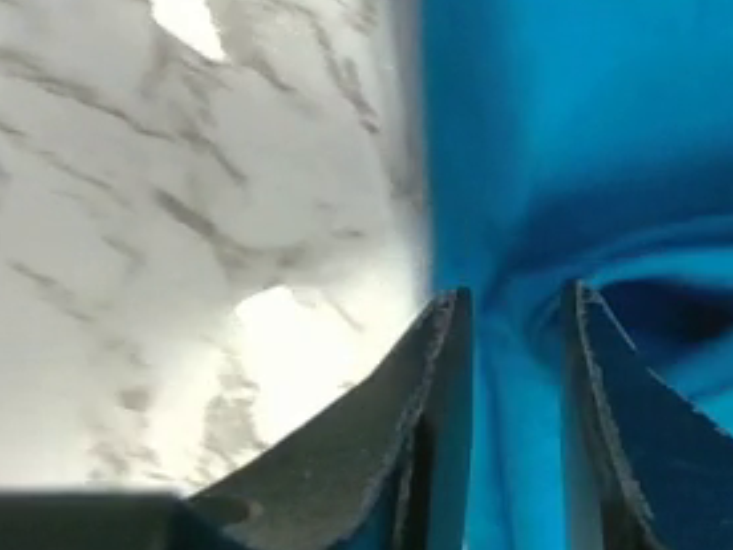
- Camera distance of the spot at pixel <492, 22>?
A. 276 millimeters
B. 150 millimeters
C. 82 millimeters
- B.
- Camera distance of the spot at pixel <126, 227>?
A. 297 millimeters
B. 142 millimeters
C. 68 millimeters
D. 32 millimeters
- B.
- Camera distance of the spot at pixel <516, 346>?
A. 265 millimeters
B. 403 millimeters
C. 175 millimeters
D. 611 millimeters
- C.
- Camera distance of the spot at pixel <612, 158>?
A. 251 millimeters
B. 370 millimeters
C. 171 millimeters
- C.
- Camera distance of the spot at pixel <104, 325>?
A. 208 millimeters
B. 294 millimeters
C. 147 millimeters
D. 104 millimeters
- C.
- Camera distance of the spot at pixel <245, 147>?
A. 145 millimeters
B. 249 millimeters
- A.
